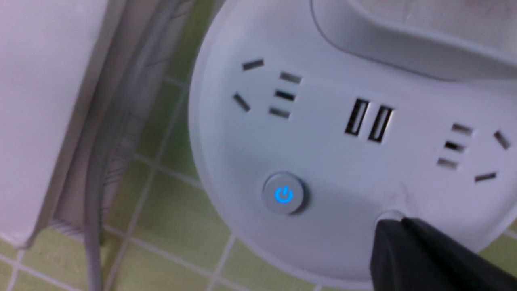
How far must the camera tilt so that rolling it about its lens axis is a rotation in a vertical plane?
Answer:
79 degrees
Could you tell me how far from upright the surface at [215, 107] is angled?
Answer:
80 degrees
